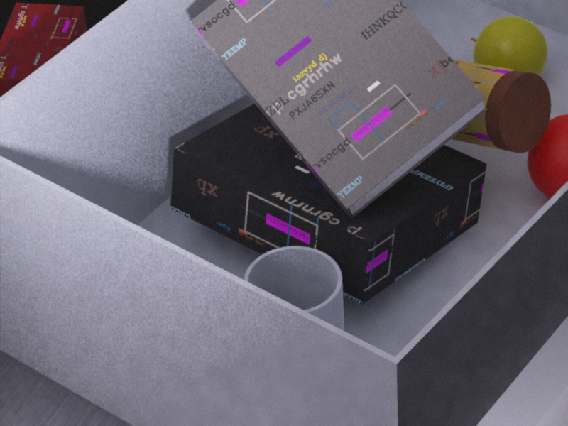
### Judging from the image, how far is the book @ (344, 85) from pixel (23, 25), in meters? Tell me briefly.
Looks like 0.28 meters.

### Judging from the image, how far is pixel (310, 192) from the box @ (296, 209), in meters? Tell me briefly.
Looks like 0.03 meters.

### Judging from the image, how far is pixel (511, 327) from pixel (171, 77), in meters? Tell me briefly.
Looks like 0.41 meters.

